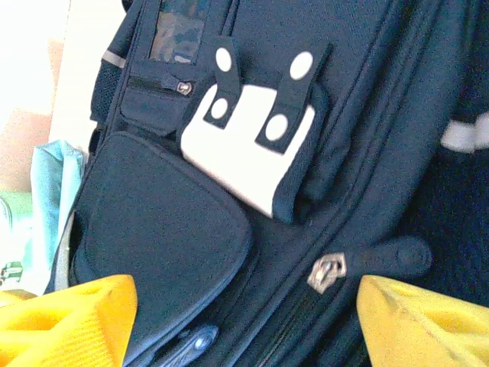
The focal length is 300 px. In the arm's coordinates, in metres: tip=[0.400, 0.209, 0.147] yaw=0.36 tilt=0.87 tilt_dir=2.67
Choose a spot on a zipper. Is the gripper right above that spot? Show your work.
Zipper: pixel (326, 273)
Spot straight below the gripper: (315, 272)
Offset right in the picture ≈ 0.005 m
Offset up in the picture ≈ 0.000 m
Picture right, in the arm's axes = (cos(yaw), sin(yaw)) = (cos(0.36), sin(0.36)) = (0.936, 0.352)
Picture up, in the arm's axes = (-sin(yaw), cos(yaw)) = (-0.352, 0.936)
Move = offset right × picture right + offset up × picture up = 0.005 × (0.936, 0.352) + 0.000 × (-0.352, 0.936) = (0.005, 0.002) m
Goal = tip + move = (0.400, 0.209) + (0.005, 0.002) = (0.405, 0.211) m
Distance to move = √(0.005² + 0.002²) = 0.005 m
Lined up (within 0.02 m)? 0.005 < 0.02, so yes
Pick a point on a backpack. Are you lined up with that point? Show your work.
Backpack: pixel (263, 144)
Spot straight below the gripper: (315, 272)
Offset right in the picture ≈ -0.030 m
Offset up in the picture ≈ 0.063 m
Picture right, in the arm's axes = (cos(yaw), sin(yaw)) = (cos(0.36), sin(0.36)) = (0.936, 0.352)
Picture up, in the arm's axes = (-sin(yaw), cos(yaw)) = (-0.352, 0.936)
Move = offset right × picture right + offset up × picture up = -0.030 × (0.936, 0.352) + 0.063 × (-0.352, 0.936) = (-0.050, 0.048) m
Goal = tip + move = (0.400, 0.209) + (-0.050, 0.048) = (0.350, 0.257) m
Distance to move = √((-0.050)² + 0.048²) = 0.069 m
Lined up (within 0.02 m)? 0.069 ≥ 0.02, so no
